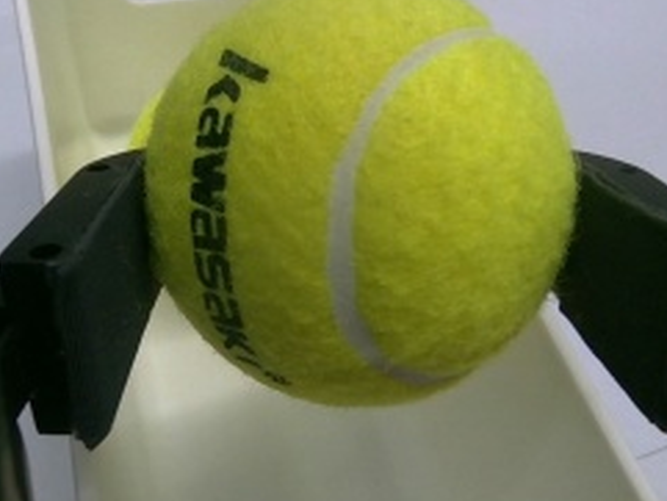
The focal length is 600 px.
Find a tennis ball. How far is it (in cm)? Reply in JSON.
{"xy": [361, 167], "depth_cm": 6.3}
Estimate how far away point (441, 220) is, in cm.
6.5
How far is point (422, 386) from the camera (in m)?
0.077
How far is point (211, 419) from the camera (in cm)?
19.4
